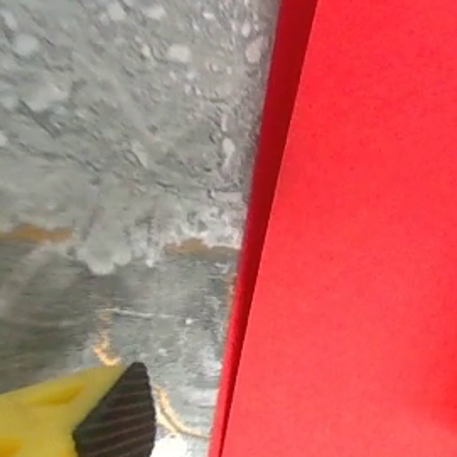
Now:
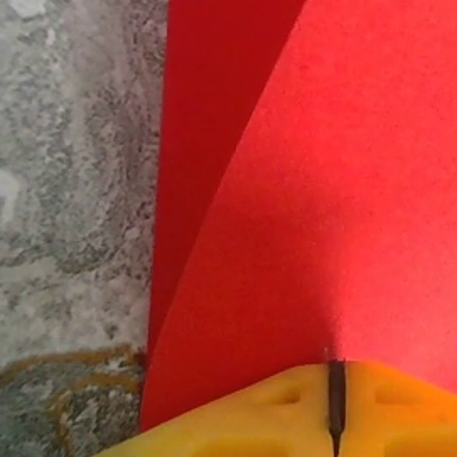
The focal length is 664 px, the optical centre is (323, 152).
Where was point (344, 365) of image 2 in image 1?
on the gripper
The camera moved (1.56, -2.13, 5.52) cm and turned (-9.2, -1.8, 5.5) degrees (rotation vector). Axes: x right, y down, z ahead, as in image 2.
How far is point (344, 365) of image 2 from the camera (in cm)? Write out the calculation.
Same point in image 1: it moves with the camera, so can't triangulate
Estimated depth ~ 8.7 cm
